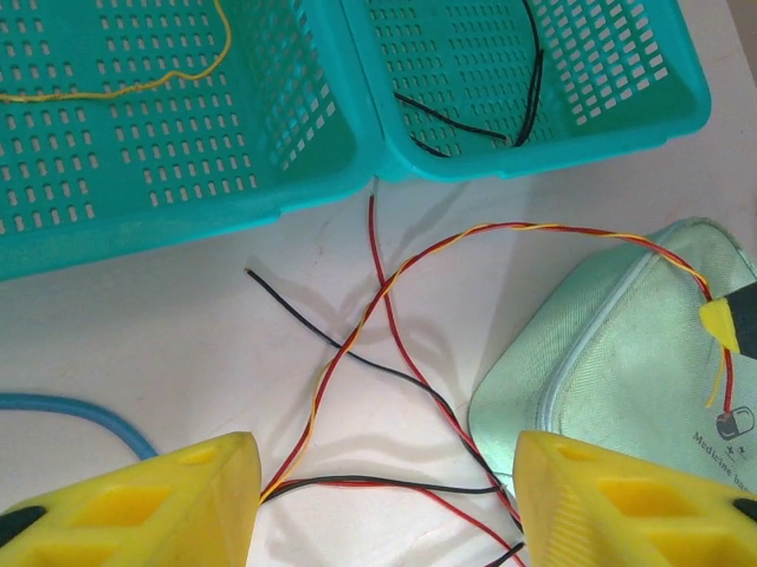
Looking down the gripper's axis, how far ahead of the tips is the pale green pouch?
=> ~0.161 m.
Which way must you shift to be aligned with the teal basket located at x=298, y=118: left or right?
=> Left.
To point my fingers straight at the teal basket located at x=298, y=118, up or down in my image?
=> Up.
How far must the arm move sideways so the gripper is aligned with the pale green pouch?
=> Right by 0.137 m.
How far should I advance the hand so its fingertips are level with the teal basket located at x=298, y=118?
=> ~0.222 m.
